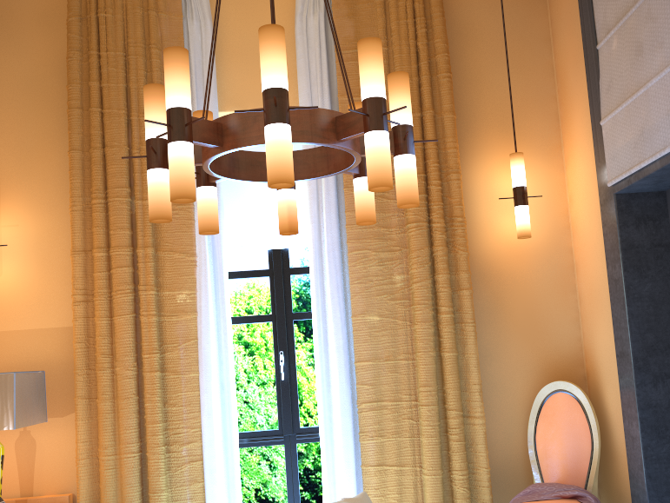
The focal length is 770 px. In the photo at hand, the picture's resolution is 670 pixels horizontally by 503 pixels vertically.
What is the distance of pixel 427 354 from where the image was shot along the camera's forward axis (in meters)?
4.59

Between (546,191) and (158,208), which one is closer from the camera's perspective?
(158,208)

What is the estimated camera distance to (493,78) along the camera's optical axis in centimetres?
508

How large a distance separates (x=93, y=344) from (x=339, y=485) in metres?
1.70

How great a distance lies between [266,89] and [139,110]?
2474 millimetres

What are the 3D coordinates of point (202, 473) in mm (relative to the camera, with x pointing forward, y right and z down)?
(4538, -787, 1312)

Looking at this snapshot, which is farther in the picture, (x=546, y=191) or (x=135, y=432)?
(x=546, y=191)

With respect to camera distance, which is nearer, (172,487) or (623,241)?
(623,241)

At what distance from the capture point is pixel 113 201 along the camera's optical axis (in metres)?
4.66

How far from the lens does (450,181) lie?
4786 mm

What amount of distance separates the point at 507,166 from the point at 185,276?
2172 mm

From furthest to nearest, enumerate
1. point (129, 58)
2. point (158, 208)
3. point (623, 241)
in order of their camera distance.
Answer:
1. point (129, 58)
2. point (623, 241)
3. point (158, 208)

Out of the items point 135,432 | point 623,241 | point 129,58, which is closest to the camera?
point 623,241

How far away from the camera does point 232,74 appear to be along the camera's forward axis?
5028mm

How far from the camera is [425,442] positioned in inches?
178

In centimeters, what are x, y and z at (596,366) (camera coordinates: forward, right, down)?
(465, 160, 70)

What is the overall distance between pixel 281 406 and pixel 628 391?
213 centimetres

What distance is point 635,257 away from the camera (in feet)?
13.5

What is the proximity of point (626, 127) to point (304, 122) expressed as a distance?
2004 millimetres

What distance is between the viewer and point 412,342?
4.69 meters

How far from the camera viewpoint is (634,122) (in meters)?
3.83

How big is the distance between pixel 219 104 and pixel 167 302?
1.33 metres

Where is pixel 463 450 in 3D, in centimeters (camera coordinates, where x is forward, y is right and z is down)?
(453, 76, 118)
